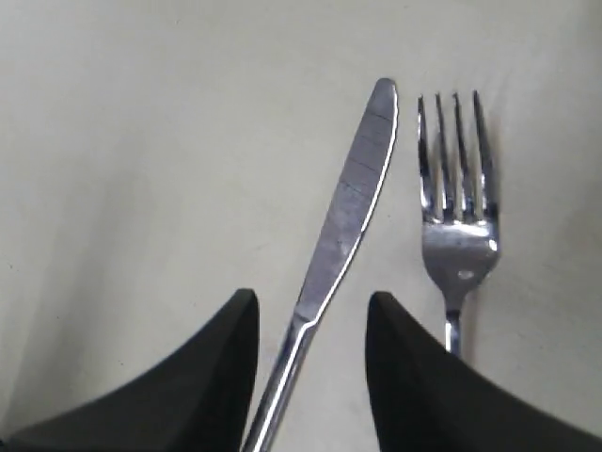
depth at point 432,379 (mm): 76
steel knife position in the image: 343,226
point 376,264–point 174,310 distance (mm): 108
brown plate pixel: not in the image
